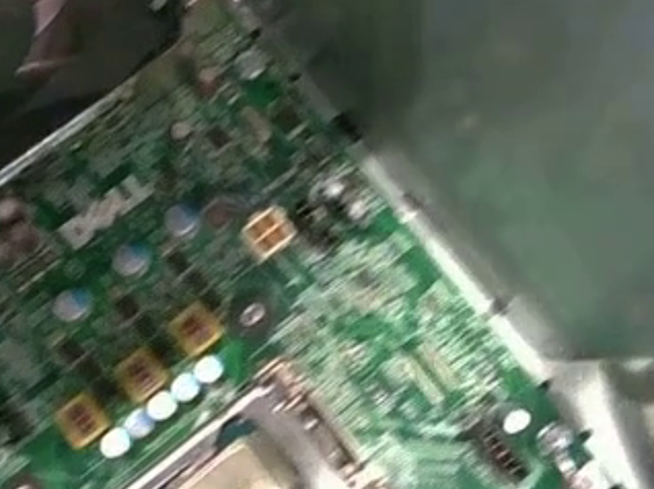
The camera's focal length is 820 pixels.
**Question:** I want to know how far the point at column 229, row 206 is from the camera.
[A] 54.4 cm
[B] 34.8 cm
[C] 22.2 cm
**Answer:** C

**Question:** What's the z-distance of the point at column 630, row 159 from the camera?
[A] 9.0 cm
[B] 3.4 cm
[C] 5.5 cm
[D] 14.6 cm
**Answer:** D

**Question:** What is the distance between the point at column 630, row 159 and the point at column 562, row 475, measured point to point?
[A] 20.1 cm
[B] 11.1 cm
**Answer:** B

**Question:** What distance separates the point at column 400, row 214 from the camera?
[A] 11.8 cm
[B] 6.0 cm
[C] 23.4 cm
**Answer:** C

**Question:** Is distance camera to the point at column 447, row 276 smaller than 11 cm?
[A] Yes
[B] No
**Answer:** B

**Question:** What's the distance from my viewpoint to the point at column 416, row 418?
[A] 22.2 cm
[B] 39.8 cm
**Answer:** A

